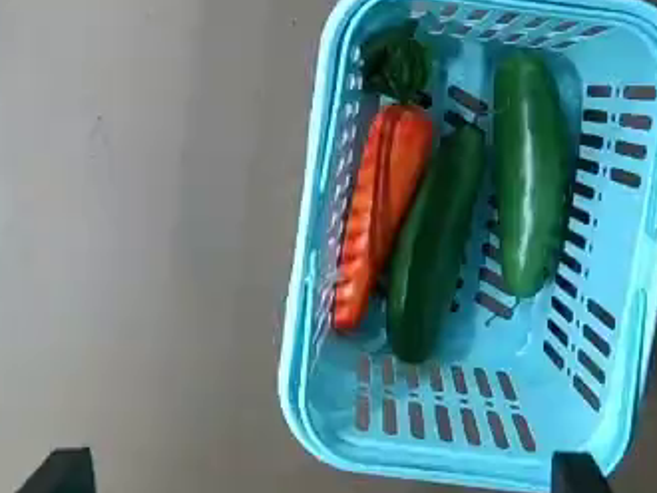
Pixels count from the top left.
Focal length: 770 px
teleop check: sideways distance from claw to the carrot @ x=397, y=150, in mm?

25mm right or so.

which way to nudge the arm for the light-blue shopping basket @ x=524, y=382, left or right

Looks like right.

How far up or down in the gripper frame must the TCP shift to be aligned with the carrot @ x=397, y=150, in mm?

38mm up in the tool frame.

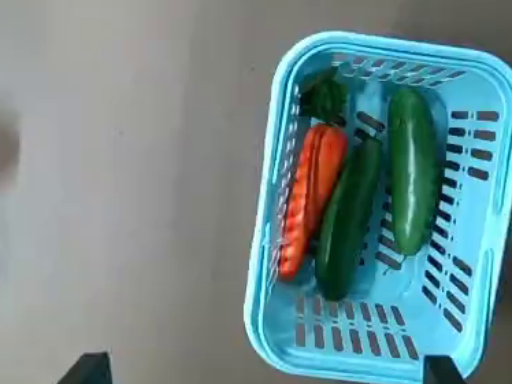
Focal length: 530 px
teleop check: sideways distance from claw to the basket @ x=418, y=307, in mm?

129mm right or so.

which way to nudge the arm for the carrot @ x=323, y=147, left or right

Looks like right.

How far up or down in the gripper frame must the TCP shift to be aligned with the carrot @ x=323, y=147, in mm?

38mm up in the tool frame.

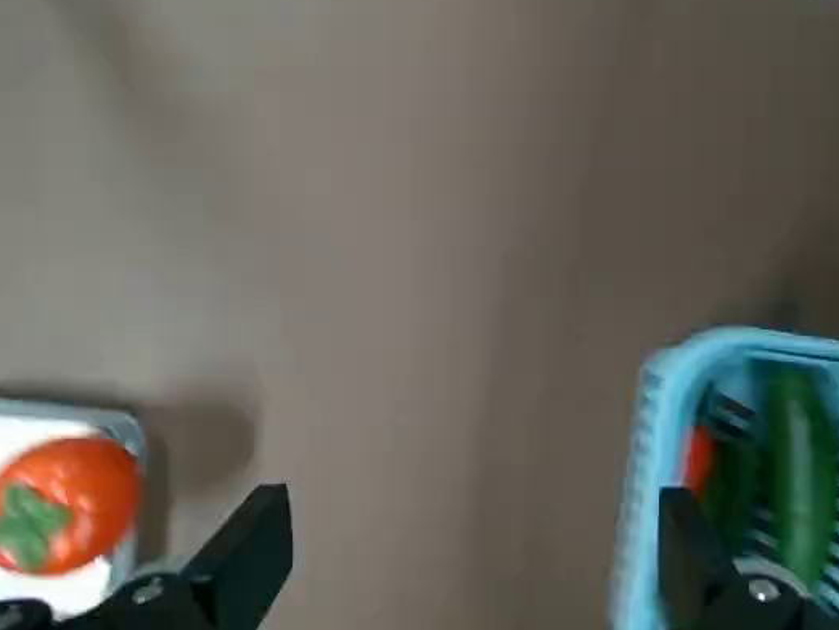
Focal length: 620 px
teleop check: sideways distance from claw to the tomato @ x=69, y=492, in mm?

266mm left or so.

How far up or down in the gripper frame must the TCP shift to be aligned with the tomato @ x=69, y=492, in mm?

106mm down in the tool frame.

